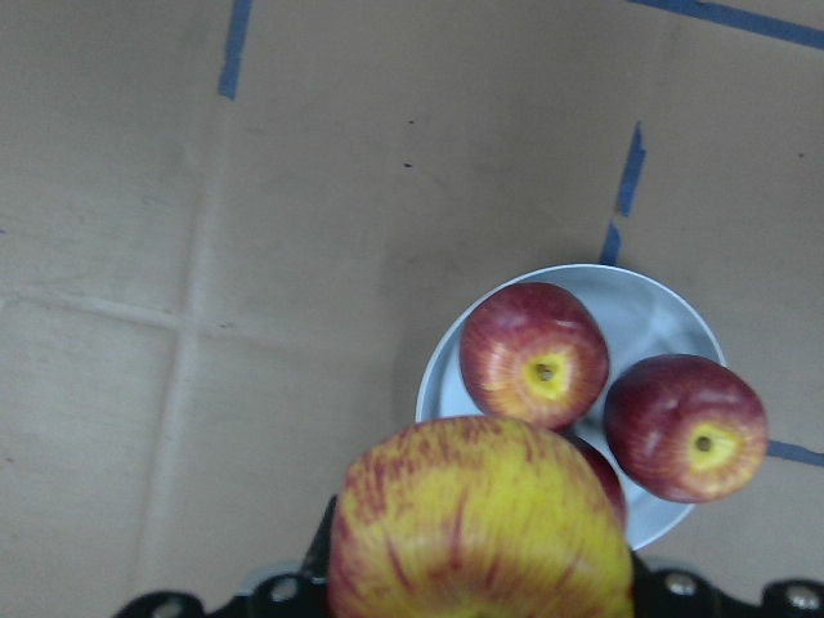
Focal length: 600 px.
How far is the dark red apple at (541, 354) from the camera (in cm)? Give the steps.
True span ≈ 7.5 cm
Edges: (461, 334), (608, 371)
Span in the image = √((608 − 461)² + (371 − 334)²) = 152 px
Depth = focal length × true span / span in the image = 600 × 7.5 / 152 = 29.6 cm
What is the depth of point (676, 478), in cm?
27.8
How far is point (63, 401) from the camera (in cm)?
35.7
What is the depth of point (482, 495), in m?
0.111
